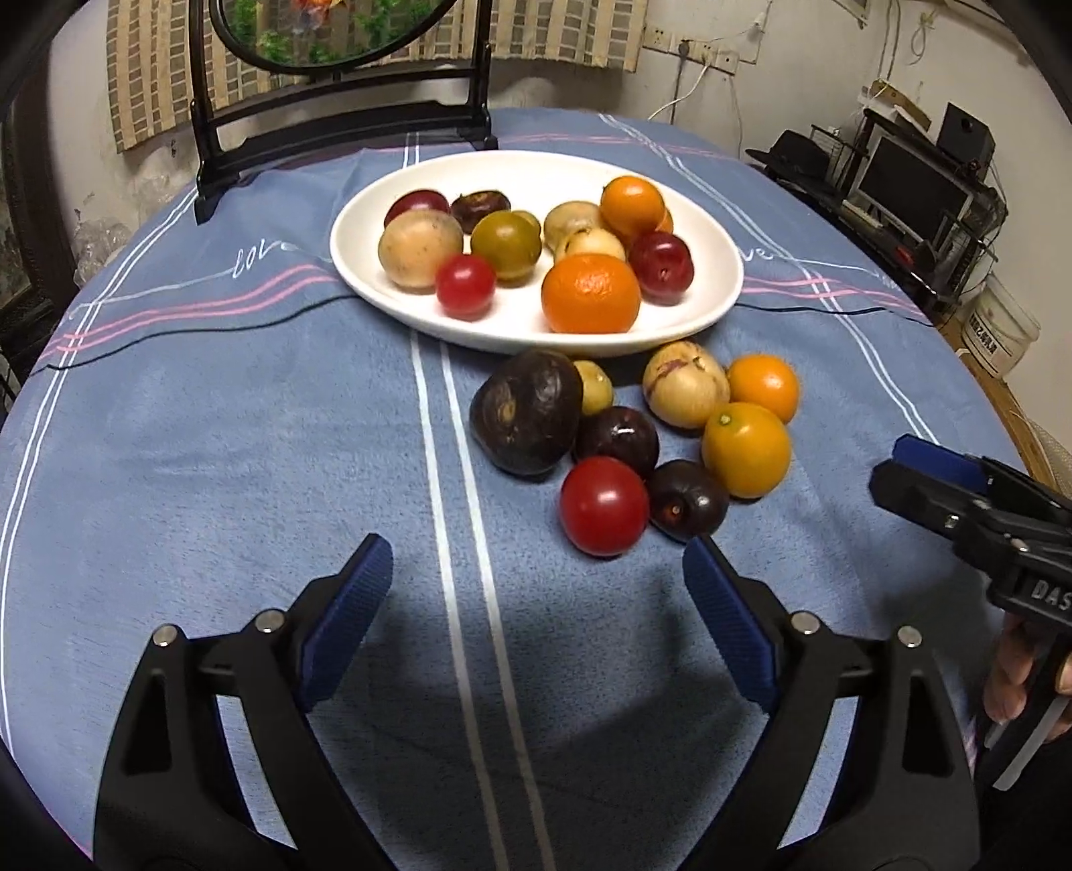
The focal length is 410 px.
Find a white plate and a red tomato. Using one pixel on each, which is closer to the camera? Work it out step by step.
White plate: at (537, 179), depth ~ 30.2 cm
Red tomato: at (604, 497), depth ~ 12.3 cm
Compare the depths: 12.3 < 30.2
Closer: red tomato
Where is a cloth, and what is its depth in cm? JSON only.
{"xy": [184, 479], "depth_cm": 13.3}
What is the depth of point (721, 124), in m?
0.97
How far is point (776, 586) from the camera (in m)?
0.13
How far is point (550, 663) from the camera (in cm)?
11.5
